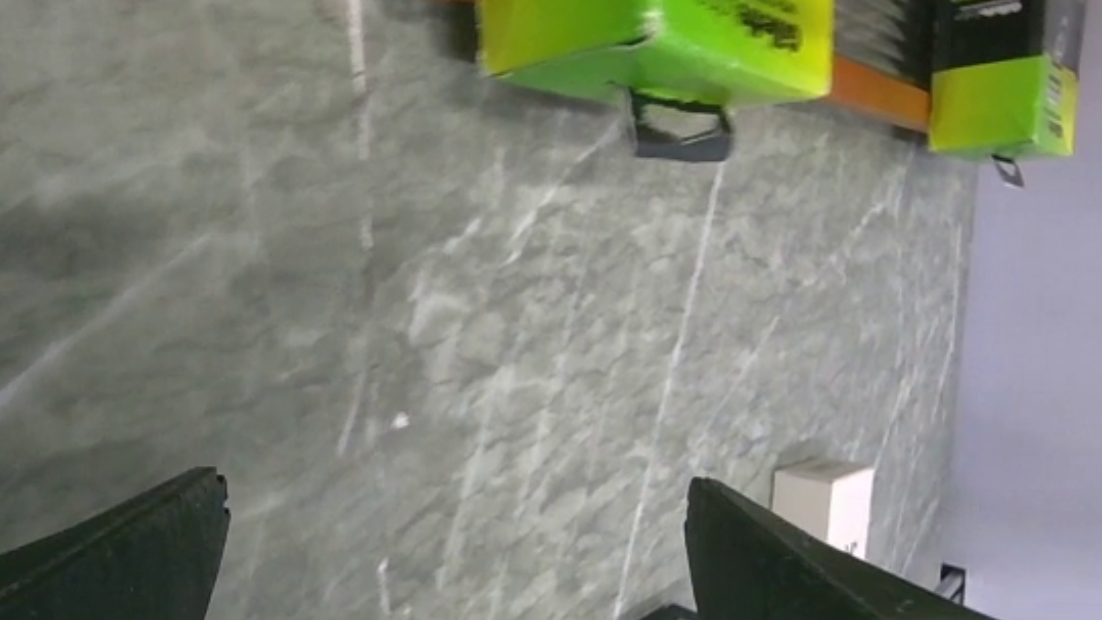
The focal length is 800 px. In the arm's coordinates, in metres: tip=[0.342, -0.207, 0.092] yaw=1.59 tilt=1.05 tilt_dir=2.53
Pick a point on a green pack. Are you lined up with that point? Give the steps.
Green pack: at (667, 1)
Where the gripper would land, going straight down: (240, 439)
Offset right in the picture ≈ 0.062 m
Offset up in the picture ≈ 0.104 m
Picture right, in the arm's axes = (cos(yaw), sin(yaw)) = (cos(1.59), sin(1.59)) = (-0.019, 1.000)
Picture up, in the arm's axes = (-sin(yaw), cos(yaw)) = (-1.000, -0.019)
Move = offset right · picture right + offset up · picture up = 0.062 · (-0.019, 1.000) + 0.104 · (-1.000, -0.019) = (-0.105, 0.060) m
Target = tip + move = (0.342, -0.207) + (-0.105, 0.060) = (0.237, -0.147) m
Length of the move = √((-0.105)² + 0.060²) = 0.121 m
Lined up (within 0.02 m)? 0.121 ≥ 0.02, so no
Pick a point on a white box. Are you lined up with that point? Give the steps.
White box: at (822, 494)
Where the gripper would land, going straight down: (240, 439)
Offset right in the picture ≈ 0.307 m
Offset up in the picture ≈ -0.058 m
Picture right, in the arm's axes = (cos(yaw), sin(yaw)) = (cos(1.59), sin(1.59)) = (-0.019, 1.000)
Picture up, in the arm's axes = (-sin(yaw), cos(yaw)) = (-1.000, -0.019)
Move = offset right · picture right + offset up · picture up = 0.307 · (-0.019, 1.000) + (-0.058) · (-1.000, -0.019) = (0.052, 0.308) m
Target = tip + move = (0.342, -0.207) + (0.052, 0.308) = (0.394, 0.101) m
Length of the move = √(0.052² + 0.308²) = 0.312 m
Lined up (within 0.02 m)? 0.312 ≥ 0.02, so no
